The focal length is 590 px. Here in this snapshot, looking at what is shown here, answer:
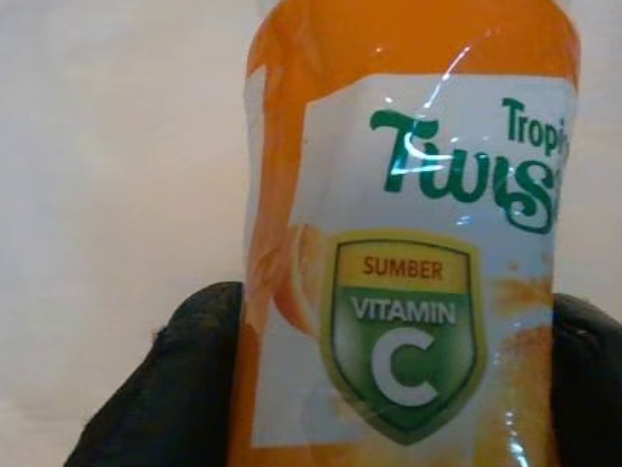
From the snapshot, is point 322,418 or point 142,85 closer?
point 322,418

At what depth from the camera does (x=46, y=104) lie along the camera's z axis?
155 mm

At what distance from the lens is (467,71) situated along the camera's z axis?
7.4 centimetres

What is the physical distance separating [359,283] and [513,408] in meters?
0.022

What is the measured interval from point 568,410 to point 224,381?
0.043 meters

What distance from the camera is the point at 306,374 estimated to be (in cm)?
6.6

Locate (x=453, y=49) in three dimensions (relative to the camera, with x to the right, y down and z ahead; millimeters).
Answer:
(18, -23, 75)

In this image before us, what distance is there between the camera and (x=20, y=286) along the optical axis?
14.3 centimetres

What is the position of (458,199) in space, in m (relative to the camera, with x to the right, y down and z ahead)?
(0.018, -0.004, 0.070)

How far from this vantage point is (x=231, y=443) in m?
0.069

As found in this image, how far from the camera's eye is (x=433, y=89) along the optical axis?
0.073 metres

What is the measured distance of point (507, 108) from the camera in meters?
0.074

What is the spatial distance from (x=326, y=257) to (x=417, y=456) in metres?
0.024

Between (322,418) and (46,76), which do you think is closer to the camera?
(322,418)

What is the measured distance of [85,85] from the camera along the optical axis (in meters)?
0.154

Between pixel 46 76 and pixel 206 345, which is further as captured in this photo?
pixel 46 76

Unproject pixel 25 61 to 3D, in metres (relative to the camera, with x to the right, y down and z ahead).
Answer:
(-0.075, -0.045, 0.160)

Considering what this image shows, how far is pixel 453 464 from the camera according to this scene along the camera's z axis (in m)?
0.061

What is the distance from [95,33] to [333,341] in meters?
0.126
